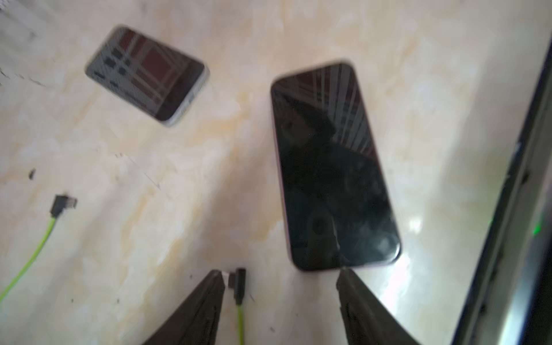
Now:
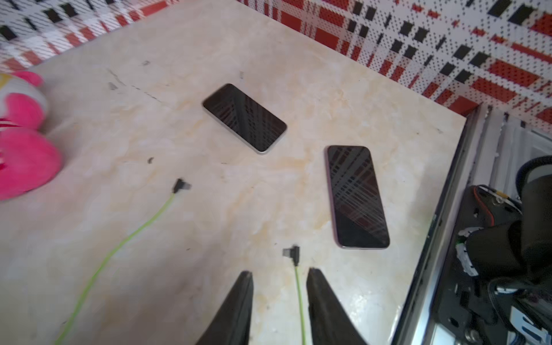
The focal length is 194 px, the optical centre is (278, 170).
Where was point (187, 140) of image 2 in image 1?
[75, 131]
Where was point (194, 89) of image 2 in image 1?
[84, 53]
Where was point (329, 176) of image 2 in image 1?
[277, 136]
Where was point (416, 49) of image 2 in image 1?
out of view
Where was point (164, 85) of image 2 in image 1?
[50, 60]
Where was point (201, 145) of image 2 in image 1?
[92, 134]
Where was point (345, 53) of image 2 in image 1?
out of view
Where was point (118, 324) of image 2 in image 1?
out of view
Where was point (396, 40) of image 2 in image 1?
out of view
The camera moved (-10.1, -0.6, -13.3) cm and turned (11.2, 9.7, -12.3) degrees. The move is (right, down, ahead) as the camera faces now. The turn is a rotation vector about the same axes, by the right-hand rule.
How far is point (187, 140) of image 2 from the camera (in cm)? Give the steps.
Same point in image 1: (75, 131)
Lens distortion: small
Corrected for the turn = (75, 131) rotated by (-11.2, -9.7, 12.3) degrees = (16, 112)
Parallax in x = 16 - 187 = -171 px
Pixels from centre = 16 - 278 = -262 px
Depth = (focal length * move right - pixels from centre * move ahead) / parallax = (194 * (-10.1) - (-262) * (-13.3)) / (-171) = (-1959.4 - 3484.6) / (-171) = -5444 / (-171) = 31.8 cm
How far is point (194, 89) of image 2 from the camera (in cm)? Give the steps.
Same point in image 1: (84, 53)
Lens distortion: small, but non-square pixels can throw off triangulation
Estimated depth: about 36.9 cm
